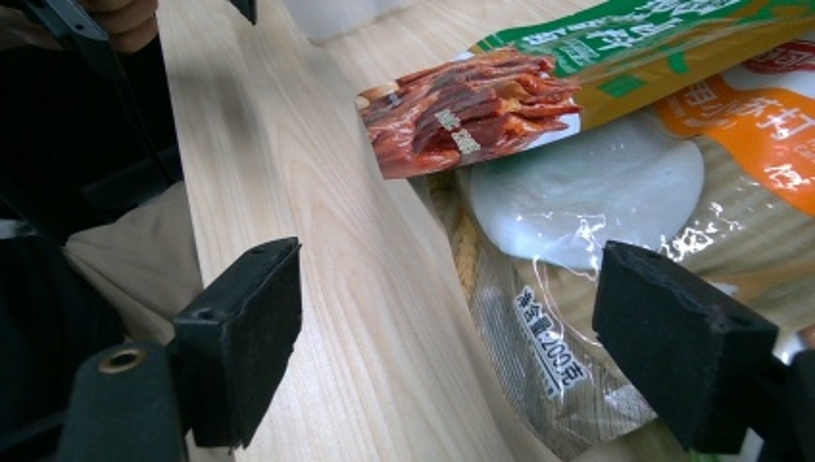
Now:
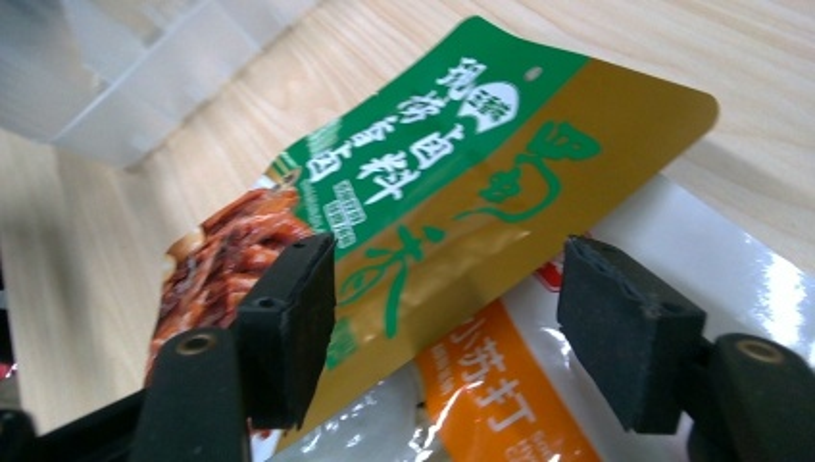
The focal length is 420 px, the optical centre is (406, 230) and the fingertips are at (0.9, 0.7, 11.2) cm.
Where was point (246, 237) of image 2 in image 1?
[475, 67]
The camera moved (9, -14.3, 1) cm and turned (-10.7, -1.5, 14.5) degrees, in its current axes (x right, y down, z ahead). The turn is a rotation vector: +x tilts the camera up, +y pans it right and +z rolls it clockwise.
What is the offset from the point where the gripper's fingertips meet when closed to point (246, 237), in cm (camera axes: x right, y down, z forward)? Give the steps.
In image 1: (475, 67)
Lens distortion: small
With the camera's turn undone = (475, 67) rotated by (10.7, 1.5, -14.5) degrees = (436, -47)
Shift in y = -47 − 237 = -284 px
Pixels from centre = -47 − 230 = -277 px
Depth = (focal length × move down − pixels from centre × move ahead) ÷ shift = (420 × (-14.3) − (-277) × 1) ÷ (-284) = (-6006 − (-277)) ÷ (-284) = -5729 ÷ (-284) = 20.2 cm
Right of the camera = (x − centre x) × depth ÷ focal length = (246 − 406) × 20.2 ÷ 420 = -7.7 cm
Down from the camera = (y − centre y) × depth ÷ focal length = (237 − 230) × 20.2 ÷ 420 = 0.3 cm
From the fingertips = (right, down, depth) − fingertips = (-7.7, 0.3, 20.2) − (0.9, 0.7, 11.2) = (-8.6, -0.4, 9.0) cm
Is that point where the fingertips would close? no
